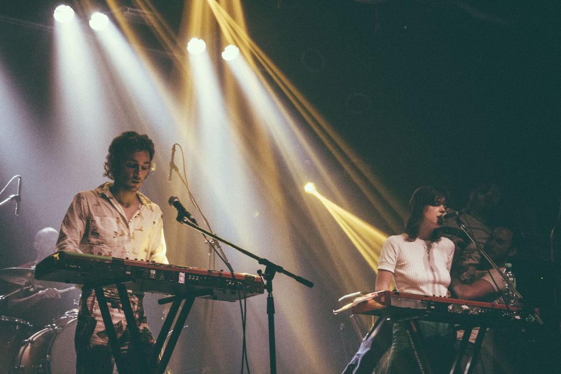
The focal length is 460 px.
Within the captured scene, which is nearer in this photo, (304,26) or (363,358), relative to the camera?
(363,358)

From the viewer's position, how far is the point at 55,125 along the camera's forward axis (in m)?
7.22

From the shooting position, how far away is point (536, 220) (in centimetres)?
593

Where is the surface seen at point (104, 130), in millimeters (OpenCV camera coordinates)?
(-2908, -936, 7633)

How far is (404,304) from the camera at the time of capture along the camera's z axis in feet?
9.65

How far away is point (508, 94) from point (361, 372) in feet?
14.8

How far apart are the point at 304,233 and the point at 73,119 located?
440cm

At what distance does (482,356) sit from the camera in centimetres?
397

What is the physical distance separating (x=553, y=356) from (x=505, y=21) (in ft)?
12.9

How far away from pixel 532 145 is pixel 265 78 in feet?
13.7

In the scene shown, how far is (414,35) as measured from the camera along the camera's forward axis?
246 inches

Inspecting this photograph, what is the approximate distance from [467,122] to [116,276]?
556 centimetres

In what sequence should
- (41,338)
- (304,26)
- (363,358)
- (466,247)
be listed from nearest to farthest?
1. (363,358)
2. (466,247)
3. (41,338)
4. (304,26)

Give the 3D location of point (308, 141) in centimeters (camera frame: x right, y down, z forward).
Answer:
(50, -82, 830)

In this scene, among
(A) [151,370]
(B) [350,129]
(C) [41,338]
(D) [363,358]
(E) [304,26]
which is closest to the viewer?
(A) [151,370]

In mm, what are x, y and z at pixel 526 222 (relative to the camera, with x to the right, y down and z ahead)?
(3177, 464, 5977)

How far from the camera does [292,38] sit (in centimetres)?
684

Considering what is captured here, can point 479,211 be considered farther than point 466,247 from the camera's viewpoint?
Yes

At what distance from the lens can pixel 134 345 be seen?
2549 mm

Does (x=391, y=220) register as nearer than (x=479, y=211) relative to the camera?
No

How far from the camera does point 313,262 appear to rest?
8453 millimetres

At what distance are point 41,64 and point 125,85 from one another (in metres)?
1.29

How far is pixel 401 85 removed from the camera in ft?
22.5
